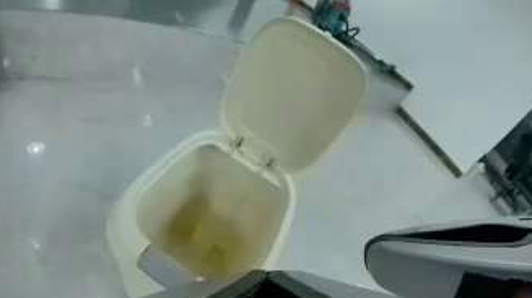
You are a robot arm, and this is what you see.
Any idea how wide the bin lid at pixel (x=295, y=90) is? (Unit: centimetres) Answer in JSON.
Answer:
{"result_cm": 18.3}
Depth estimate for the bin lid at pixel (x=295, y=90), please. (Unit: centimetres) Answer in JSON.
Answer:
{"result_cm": 35.3}
